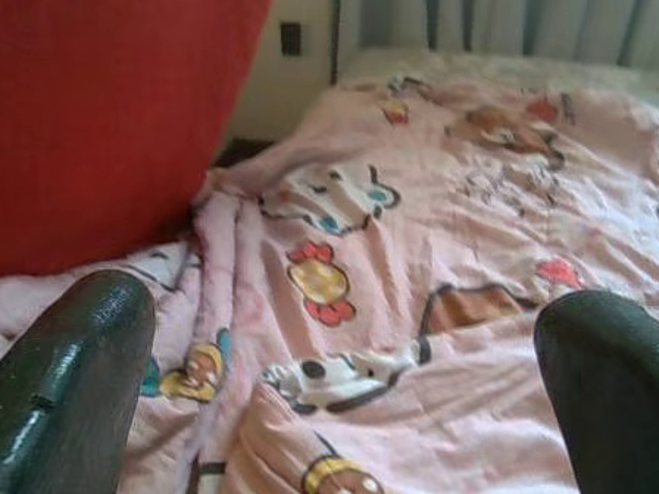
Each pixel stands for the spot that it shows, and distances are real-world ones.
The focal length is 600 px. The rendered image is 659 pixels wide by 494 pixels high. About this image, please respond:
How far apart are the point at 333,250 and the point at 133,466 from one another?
37.6 cm

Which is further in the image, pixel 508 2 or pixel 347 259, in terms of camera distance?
pixel 508 2

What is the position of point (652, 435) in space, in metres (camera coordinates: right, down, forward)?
(0.039, 0.023, 0.071)

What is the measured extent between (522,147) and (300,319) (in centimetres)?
56.6

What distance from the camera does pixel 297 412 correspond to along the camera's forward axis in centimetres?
49.6

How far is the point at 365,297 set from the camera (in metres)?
0.67

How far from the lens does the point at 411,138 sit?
1018mm

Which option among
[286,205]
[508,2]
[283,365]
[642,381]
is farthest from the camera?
[508,2]

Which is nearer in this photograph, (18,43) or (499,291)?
(18,43)

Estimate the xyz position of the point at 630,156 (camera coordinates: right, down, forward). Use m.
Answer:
(0.476, -0.141, 0.965)

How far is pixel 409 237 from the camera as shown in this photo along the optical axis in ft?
2.53

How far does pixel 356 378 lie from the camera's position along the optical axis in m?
0.54

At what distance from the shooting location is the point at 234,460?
0.44 meters

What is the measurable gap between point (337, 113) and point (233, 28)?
45.3 centimetres

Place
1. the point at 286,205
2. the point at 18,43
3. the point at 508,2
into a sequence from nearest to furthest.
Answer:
1. the point at 18,43
2. the point at 286,205
3. the point at 508,2

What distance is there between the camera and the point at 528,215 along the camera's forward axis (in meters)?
0.83

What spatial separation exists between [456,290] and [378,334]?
11.9 cm

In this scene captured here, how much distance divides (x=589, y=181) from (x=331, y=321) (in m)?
0.51

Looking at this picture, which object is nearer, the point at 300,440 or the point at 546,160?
the point at 300,440

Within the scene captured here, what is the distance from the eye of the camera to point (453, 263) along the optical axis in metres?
0.72

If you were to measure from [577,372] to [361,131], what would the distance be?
95.1cm

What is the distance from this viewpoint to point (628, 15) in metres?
1.38

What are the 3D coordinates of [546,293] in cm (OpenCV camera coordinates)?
(24.0, 5.3, 66.5)
